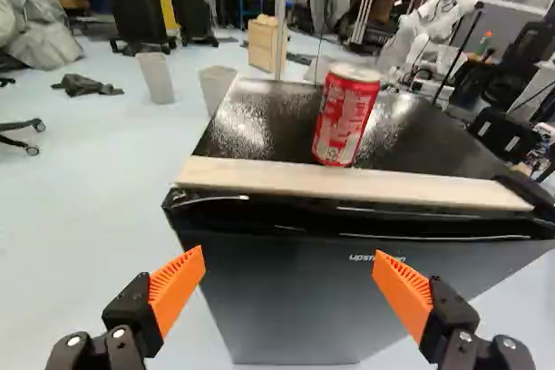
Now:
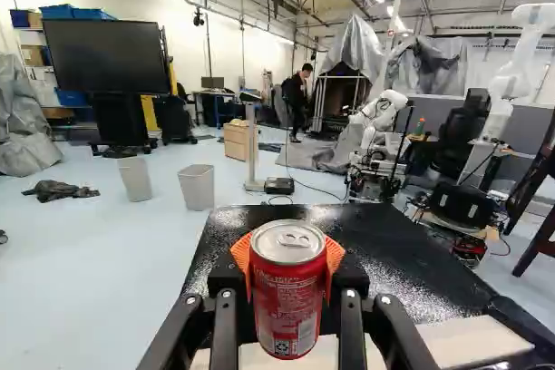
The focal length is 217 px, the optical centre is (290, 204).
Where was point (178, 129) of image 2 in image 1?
[198, 26]
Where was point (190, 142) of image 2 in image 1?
[211, 45]
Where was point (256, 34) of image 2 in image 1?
out of view
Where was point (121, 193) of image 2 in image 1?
[144, 94]
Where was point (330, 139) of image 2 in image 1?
[370, 54]
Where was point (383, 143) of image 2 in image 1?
[433, 60]
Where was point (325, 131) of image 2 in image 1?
[366, 43]
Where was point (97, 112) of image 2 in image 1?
[113, 0]
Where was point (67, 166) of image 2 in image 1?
[89, 63]
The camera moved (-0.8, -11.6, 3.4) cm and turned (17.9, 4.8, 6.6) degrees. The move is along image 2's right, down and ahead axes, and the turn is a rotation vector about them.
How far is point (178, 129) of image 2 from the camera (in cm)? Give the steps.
Match in image 1: (198, 26)
Lens distortion: small
Corrected for the turn = (198, 26) rotated by (-17.9, -4.8, -6.6) degrees = (179, 125)
Shift in y = 125 - 129 = -4 px, too small to triangulate
Depth by eye ~ 439.7 cm
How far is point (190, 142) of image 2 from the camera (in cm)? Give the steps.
Match in image 1: (211, 45)
Lens distortion: small
Corrected for the turn = (211, 45) rotated by (-17.9, -4.8, -6.6) degrees = (191, 138)
Shift in y = 138 - 142 = -4 px, too small to triangulate
Depth by eye ~ 471.0 cm
